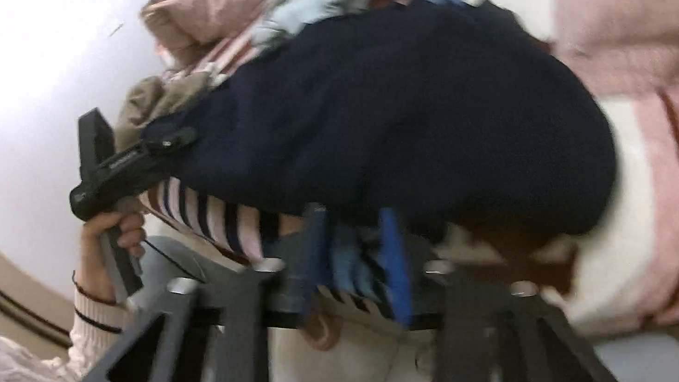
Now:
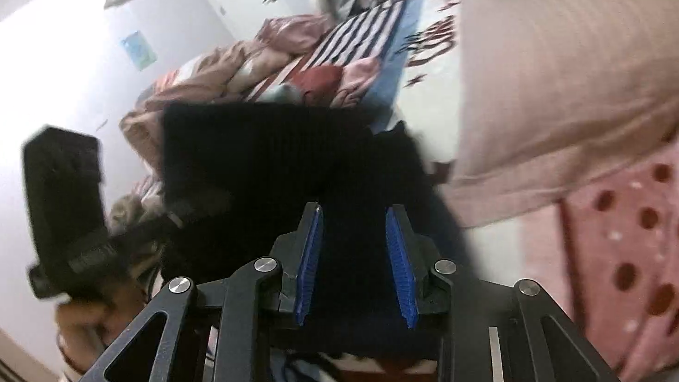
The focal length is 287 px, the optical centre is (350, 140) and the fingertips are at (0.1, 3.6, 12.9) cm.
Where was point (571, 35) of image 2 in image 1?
out of view
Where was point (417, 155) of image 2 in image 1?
[520, 26]
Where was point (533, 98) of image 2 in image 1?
out of view
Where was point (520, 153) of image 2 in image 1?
[633, 39]
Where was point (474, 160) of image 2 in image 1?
[588, 33]
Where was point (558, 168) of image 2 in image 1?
[664, 63]
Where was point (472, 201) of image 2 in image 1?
[585, 73]
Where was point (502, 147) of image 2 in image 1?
[617, 28]
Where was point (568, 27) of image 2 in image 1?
out of view
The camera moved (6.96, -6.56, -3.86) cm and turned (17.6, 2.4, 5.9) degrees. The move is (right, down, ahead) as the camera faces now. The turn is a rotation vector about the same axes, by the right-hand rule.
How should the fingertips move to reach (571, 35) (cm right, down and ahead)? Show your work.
In image 1: out of view, so can't triangulate
Depth ≈ 16.6 cm
Right of the camera ≈ 17.7 cm
Down from the camera ≈ -8.4 cm
Offset = (right, down, depth) - fingertips = (17.7, -8.4, 16.6) - (0.1, 3.6, 12.9) = (17.6, -12.0, 3.7) cm
Is that point where the fingertips would close? no
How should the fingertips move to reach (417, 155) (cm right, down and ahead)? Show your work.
In image 1: (520, 26)
Lens distortion: too large to triangulate
Depth ≈ 30.5 cm
Right of the camera ≈ 7.3 cm
Down from the camera ≈ 1.6 cm
Offset = (right, down, depth) - fingertips = (7.3, 1.6, 30.5) - (0.1, 3.6, 12.9) = (7.2, -2.0, 17.6) cm
Is that point where the fingertips would close? no
